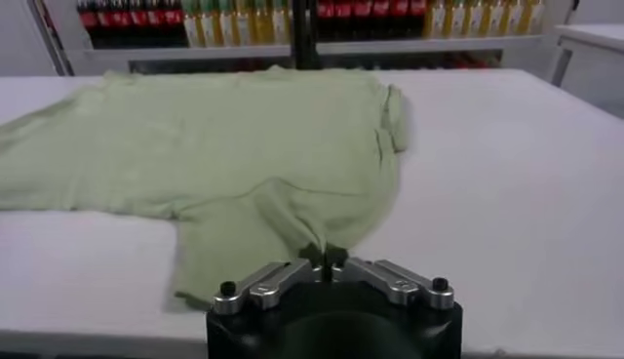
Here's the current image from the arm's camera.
Query: What depth would a depth sensor at the camera report for the spot at (39, 49)? Spell it out.
Result: Six feet
Query: How far away does the spot at (142, 17) sit from the point where this was shot? Spell it out.
Result: Four feet
Query: What depth does the camera see the spot at (248, 35) at? Spell it out.
Result: Four feet
Query: What is the true 3D distance from the spot at (142, 17) to the spot at (39, 49)? Spell it out.
Result: Four feet
Query: What's the distance from my viewpoint to the spot at (521, 28)? Spell it out.
Result: Four feet
Query: What's the depth of the spot at (456, 36) in this frame? Spell it out.
Result: Four feet
Query: What's the camera depth reading for the spot at (414, 57)? Spell it out.
Result: Four feet
Query: Give me the range from the camera to the spot at (387, 38). Spell it out.
Result: Four feet
